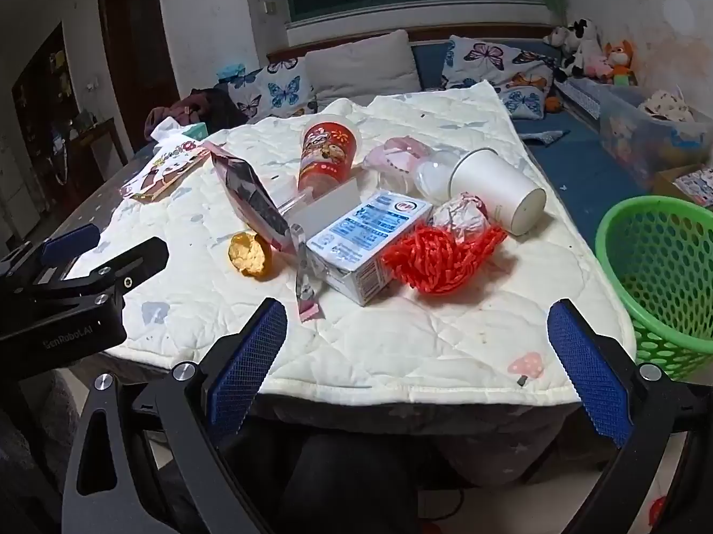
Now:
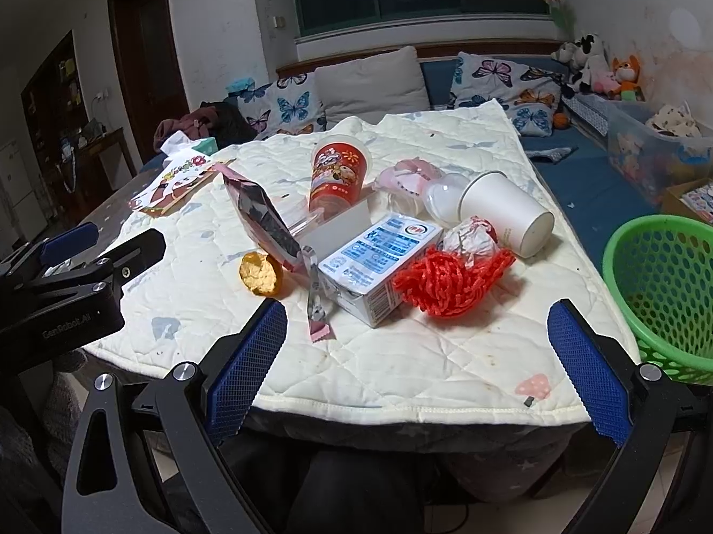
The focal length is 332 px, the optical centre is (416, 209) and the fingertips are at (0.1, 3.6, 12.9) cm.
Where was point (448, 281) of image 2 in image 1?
[437, 257]
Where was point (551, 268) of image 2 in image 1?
[543, 246]
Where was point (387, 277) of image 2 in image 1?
[376, 254]
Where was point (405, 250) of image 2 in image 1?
[394, 227]
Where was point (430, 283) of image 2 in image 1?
[420, 259]
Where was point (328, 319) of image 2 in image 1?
[317, 298]
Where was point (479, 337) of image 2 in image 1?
[470, 315]
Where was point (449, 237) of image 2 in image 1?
[439, 214]
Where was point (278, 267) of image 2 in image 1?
[267, 247]
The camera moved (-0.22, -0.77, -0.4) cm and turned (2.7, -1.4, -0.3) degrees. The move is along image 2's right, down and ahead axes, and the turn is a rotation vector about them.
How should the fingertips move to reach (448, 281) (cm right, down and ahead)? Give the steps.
In image 1: (437, 257)
Lens distortion: small
With the camera's turn undone = (437, 257) rotated by (-2.7, 1.4, 0.3) degrees = (445, 273)
Shift in y = 273 - 281 = -8 px, too small to triangulate
Depth by eye: about 23.6 cm
Right of the camera: about 2.3 cm
Down from the camera: about 5.3 cm
From the fingertips = (right, down, depth) - fingertips = (2.3, 5.3, 23.6) - (0.1, 3.6, 12.9) = (2.2, 1.7, 10.7) cm
Would the fingertips close on that exact spot? no
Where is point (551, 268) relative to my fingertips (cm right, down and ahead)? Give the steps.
In image 1: (543, 246)
Lens distortion: small
With the camera's turn undone = (543, 246) rotated by (-2.7, 1.4, 0.3) degrees = (553, 263)
Shift in y = 263 - 268 = -5 px, too small to triangulate
Depth by eye: about 29.8 cm
Right of the camera: about 13.0 cm
Down from the camera: about 5.7 cm
From the fingertips = (right, down, depth) - fingertips = (13.0, 5.7, 29.8) - (0.1, 3.6, 12.9) = (12.9, 2.1, 16.9) cm
Would the fingertips close on that exact spot? no
